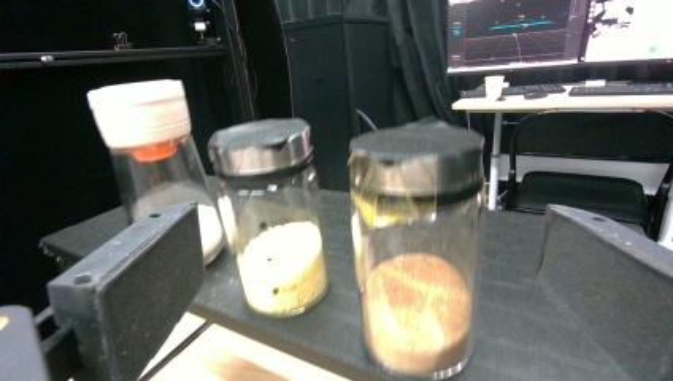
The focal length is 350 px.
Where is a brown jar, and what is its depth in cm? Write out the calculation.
Position in the image: (416, 254)
Opposite edges: (354, 250), (476, 250)
Size in pixels = 476 - 354 = 122 px
Actual size: about 5.0 cm
Distance from the camera = focal length * actual size / size in pixels = 350 * 5.0 / 122 = 14.3 cm
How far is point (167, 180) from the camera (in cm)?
23.3
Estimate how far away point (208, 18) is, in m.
1.46
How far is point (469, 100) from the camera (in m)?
1.56
